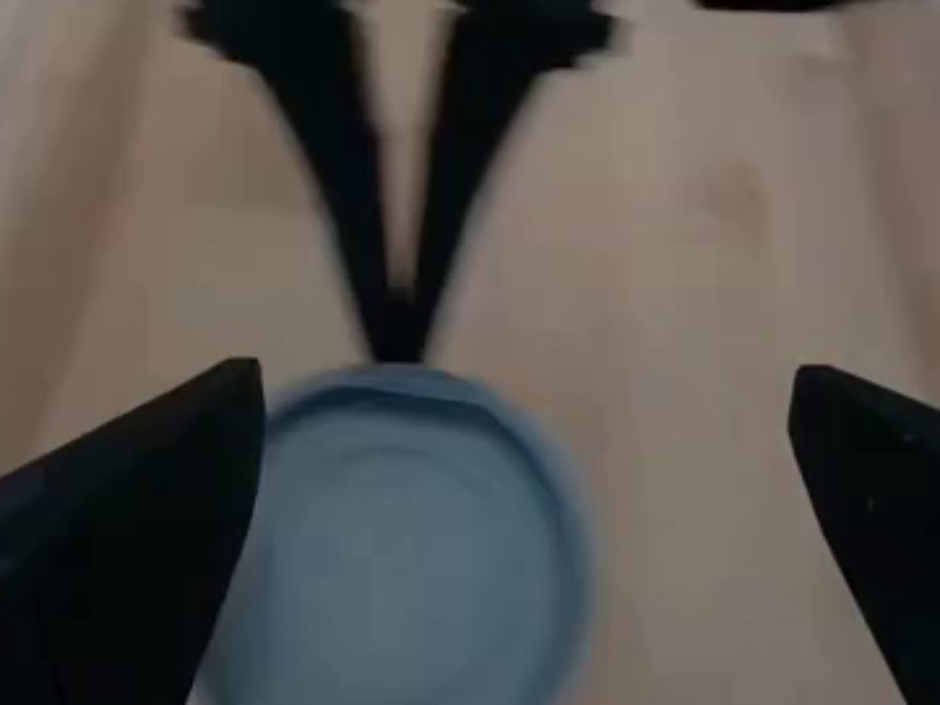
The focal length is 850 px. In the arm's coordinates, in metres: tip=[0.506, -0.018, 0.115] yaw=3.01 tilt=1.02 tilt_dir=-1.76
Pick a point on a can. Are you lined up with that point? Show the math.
Can: pixel (402, 545)
Spot straight below the gripper: (511, 519)
Error right in the image ≈ -0.017 m
Error up in the image ≈ -0.005 m
Image right, in the arm's axes = (cos(yaw), sin(yaw)) = (cos(3.01), sin(3.01)) = (-0.991, 0.131)
Image up, in the arm's axes = (-sin(yaw), cos(yaw)) = (-0.131, -0.991)
Move = error right × image right + error up × image up = -0.017 × (-0.991, 0.131) + (-0.005) × (-0.131, -0.991) = (0.018, 0.003) m
New position = tip + move = (0.506, -0.018) + (0.018, 0.003) = (0.524, -0.015) m
Distance to move = √(0.018² + 0.003²) = 0.018 m
Lined up (within 0.02 m)? 0.018 < 0.02, so yes
